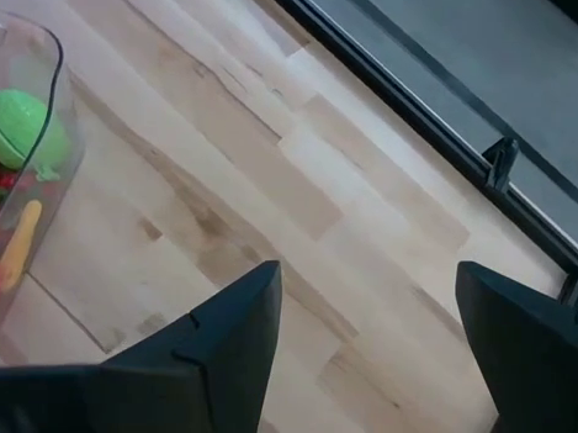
1. What's the fingertip-to-target distance if the target is the lime-green fruit?
[A] 193 millimeters [B] 321 millimeters
B
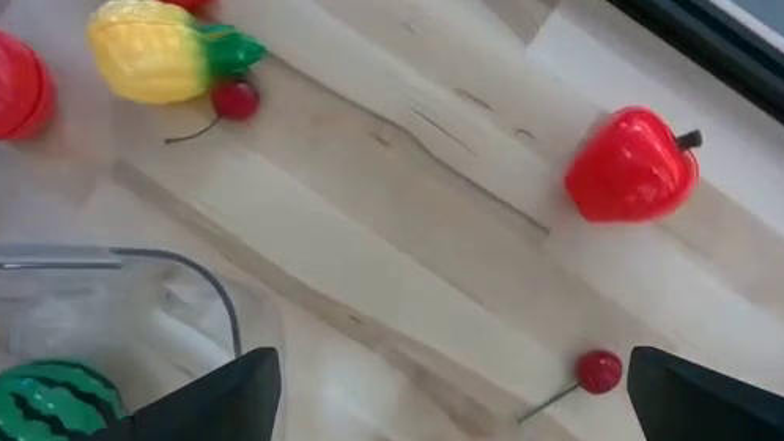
2. What's the fingertip-to-target distance if the target is the green striped toy watermelon?
[A] 301 millimeters [B] 213 millimeters
B
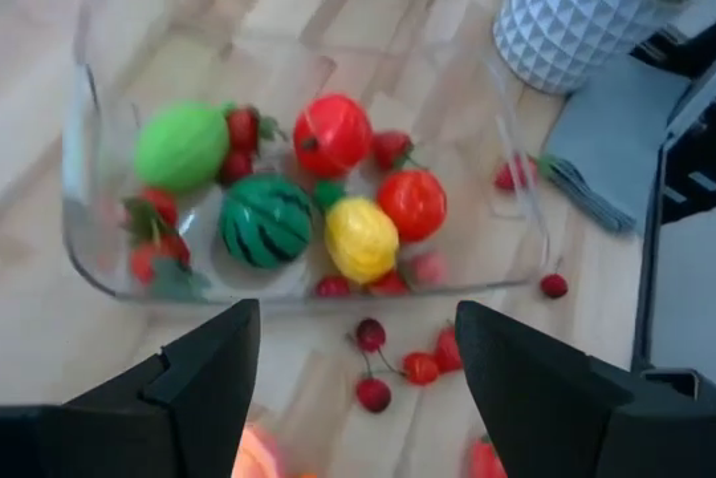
3. What's the fingertip-to-target distance if the target is the strawberry at pixel (391, 141)?
[A] 372 millimeters [B] 546 millimeters [C] 254 millimeters [D] 802 millimeters
C
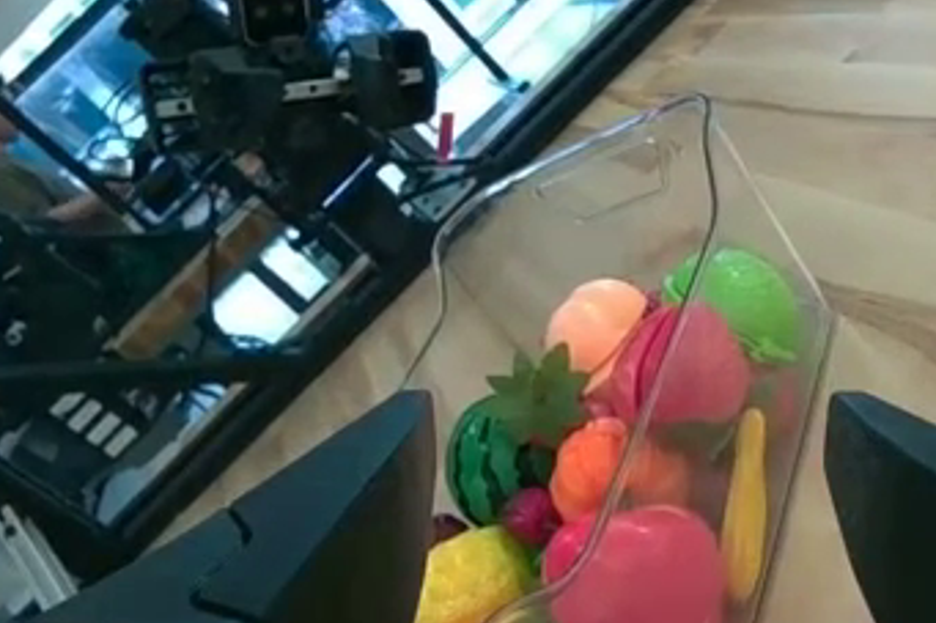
4. What's the fingertip-to-target distance if the target is the watermelon at pixel (498, 467)?
[A] 341 millimeters [B] 232 millimeters
B
